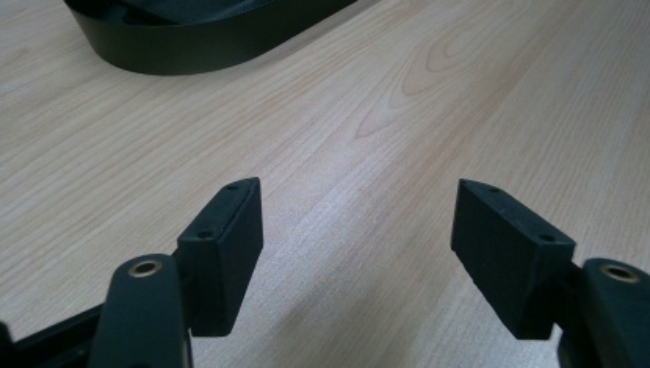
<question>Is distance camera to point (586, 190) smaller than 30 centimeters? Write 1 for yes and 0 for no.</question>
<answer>1</answer>
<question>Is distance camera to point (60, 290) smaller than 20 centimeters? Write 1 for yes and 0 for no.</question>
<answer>1</answer>
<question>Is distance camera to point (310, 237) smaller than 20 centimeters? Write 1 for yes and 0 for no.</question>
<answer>1</answer>
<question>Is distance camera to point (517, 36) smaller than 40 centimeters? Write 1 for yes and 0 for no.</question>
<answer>1</answer>
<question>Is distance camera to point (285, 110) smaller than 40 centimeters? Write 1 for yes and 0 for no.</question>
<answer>1</answer>
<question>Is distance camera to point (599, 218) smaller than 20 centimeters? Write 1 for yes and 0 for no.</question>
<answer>1</answer>
